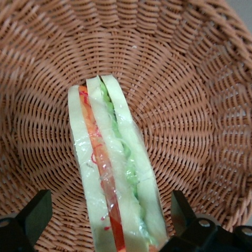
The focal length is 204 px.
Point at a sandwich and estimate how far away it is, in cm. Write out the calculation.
Location: (113, 178)
Endpoints: (80, 173), (148, 158)
Apparent size = sqrt((148 - 80)^2 + (173 - 158)^2) = 70 px
Actual size ≈ 5.0 cm
Depth = focal length * actual size / apparent size = 204 * 5.0 / 70 = 14.6 cm
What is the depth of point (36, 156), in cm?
22.5
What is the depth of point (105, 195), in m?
0.13
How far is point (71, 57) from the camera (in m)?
0.21
